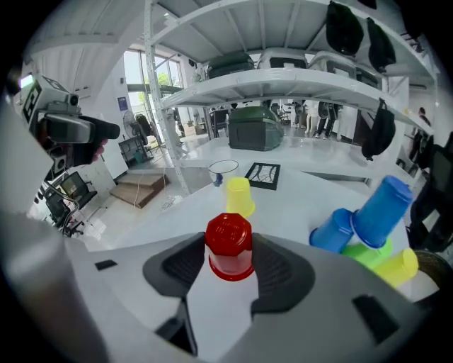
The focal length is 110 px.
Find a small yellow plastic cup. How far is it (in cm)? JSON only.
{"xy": [239, 202], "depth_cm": 22.9}
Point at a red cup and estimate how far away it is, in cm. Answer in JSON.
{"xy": [228, 232], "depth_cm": 9.8}
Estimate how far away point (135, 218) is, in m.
1.155
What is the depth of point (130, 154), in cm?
251.5
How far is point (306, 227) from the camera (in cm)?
18.8
